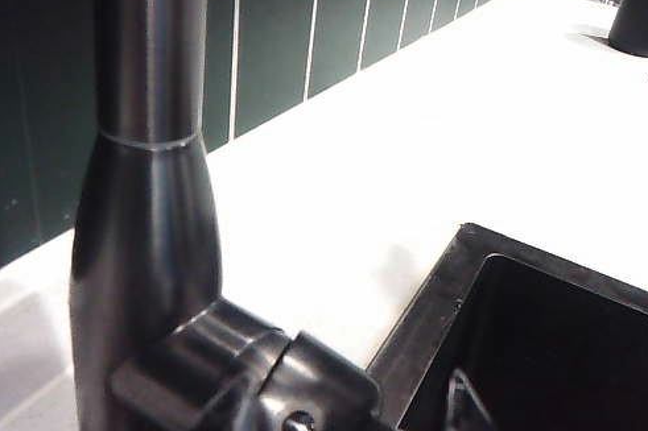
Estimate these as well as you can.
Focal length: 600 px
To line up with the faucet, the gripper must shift left.
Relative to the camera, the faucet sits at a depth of one hundred thirty-nine millimetres.
